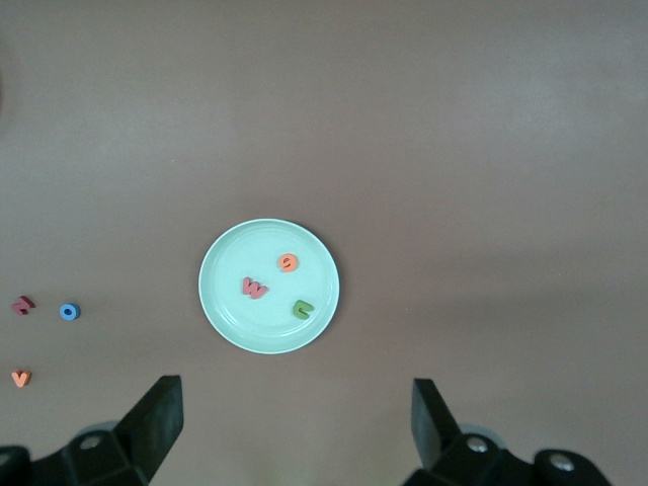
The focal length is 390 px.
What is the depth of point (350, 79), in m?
0.529
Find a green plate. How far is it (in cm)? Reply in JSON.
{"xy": [228, 278], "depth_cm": 57.2}
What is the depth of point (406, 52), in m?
0.522
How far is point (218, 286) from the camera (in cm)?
57.2
